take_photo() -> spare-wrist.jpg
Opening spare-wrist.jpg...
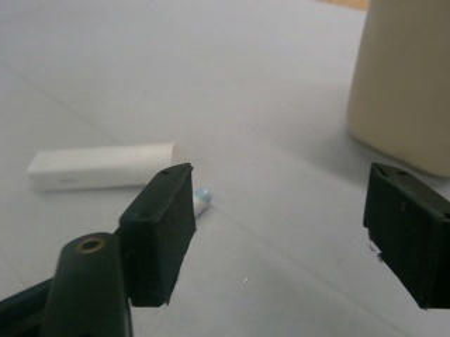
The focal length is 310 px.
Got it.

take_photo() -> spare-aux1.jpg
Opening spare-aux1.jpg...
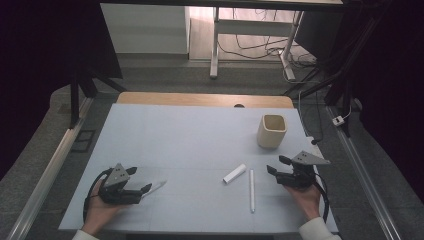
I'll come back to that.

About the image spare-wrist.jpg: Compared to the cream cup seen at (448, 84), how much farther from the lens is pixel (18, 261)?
3.7 centimetres
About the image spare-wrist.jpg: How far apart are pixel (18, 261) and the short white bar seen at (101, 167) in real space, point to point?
6.4 centimetres
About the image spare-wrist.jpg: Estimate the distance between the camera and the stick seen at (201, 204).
17.3 centimetres
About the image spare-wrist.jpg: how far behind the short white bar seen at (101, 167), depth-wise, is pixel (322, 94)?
5.6 centimetres
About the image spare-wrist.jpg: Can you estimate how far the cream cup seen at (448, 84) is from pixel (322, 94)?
11.0 centimetres
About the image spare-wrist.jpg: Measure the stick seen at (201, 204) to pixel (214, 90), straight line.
12.1 centimetres
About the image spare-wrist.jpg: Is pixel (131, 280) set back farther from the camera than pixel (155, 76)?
no
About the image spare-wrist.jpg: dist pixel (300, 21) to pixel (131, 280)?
33.8 centimetres
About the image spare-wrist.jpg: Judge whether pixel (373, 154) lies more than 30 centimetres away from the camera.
no
